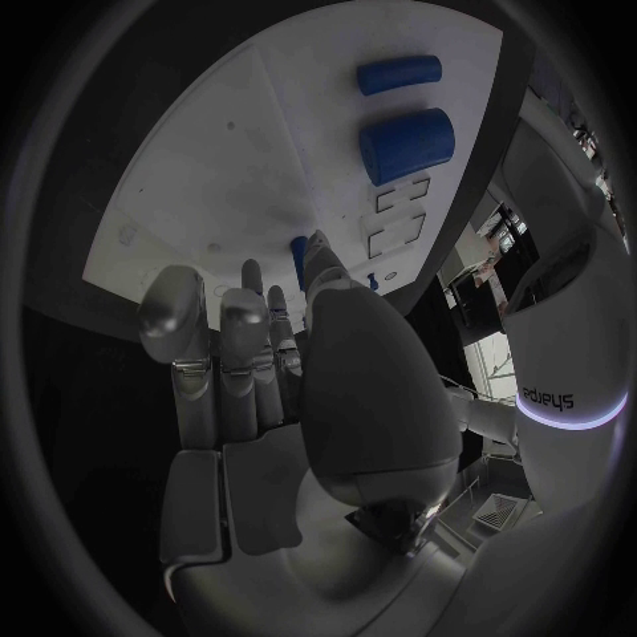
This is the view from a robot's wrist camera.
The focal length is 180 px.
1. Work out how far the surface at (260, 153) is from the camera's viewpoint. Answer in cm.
8.0cm or so.
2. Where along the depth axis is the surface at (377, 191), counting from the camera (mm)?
The depth is 129mm.
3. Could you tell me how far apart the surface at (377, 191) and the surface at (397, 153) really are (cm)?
It's about 4.9cm.
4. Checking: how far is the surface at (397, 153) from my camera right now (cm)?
8.1cm, roughly.
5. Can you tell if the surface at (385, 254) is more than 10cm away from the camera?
Yep
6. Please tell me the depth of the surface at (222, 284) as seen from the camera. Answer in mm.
Around 174mm.
